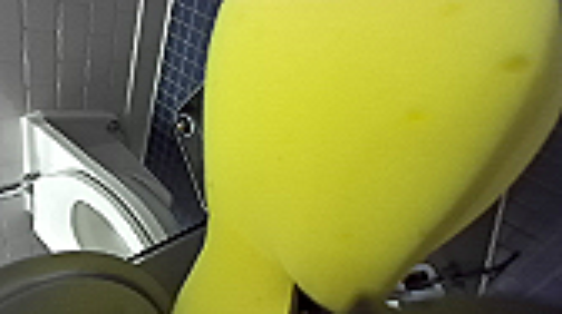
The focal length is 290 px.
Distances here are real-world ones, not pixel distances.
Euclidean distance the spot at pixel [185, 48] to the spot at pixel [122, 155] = 438 millimeters
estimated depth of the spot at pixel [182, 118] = 686 millimeters
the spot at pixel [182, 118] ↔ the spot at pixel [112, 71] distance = 469 millimeters
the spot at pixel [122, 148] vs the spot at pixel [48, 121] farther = the spot at pixel [122, 148]
